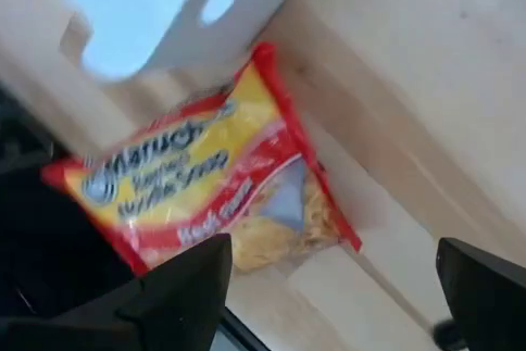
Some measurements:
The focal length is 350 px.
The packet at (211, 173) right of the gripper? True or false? false
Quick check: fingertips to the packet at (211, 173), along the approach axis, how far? 7.2 centimetres
